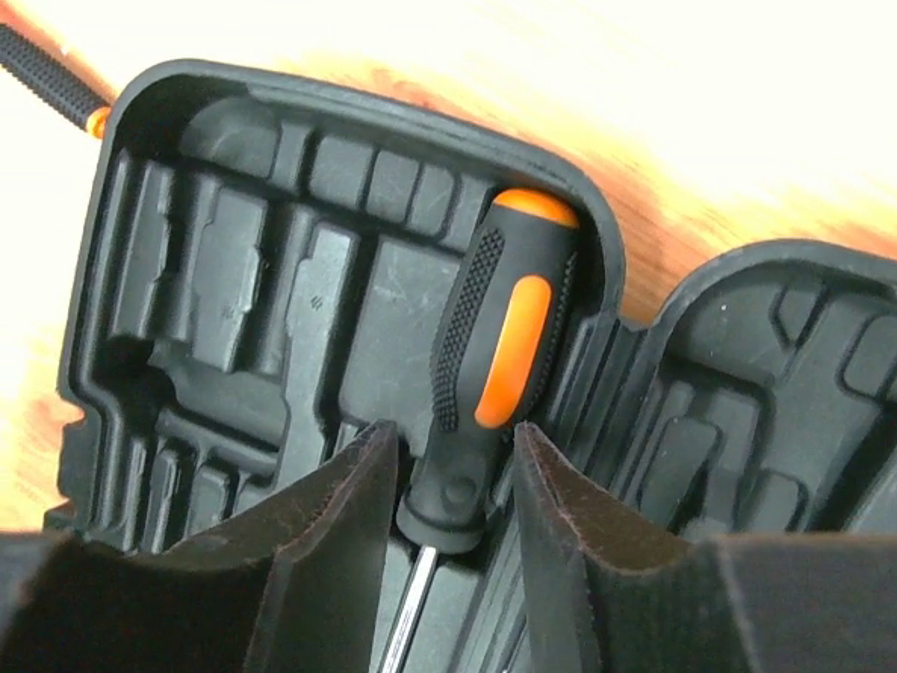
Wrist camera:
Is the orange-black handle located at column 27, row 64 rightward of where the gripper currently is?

nope

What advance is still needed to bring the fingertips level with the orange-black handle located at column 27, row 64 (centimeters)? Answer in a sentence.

The approach depth from the fingertips to the orange-black handle located at column 27, row 64 is about 11.2 centimeters.

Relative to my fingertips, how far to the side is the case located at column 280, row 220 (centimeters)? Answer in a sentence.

Centering the tool tip on the case located at column 280, row 220 calls for a sideways translation of 5.0 centimeters left.

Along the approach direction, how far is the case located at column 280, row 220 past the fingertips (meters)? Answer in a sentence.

Depth-wise, along the approach, the case located at column 280, row 220 lies in front of the fingers by 0.056 meters.

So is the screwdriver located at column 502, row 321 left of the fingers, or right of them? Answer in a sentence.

Relative to my fingers, the screwdriver located at column 502, row 321 is on my right.

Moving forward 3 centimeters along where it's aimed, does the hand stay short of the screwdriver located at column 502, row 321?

nope

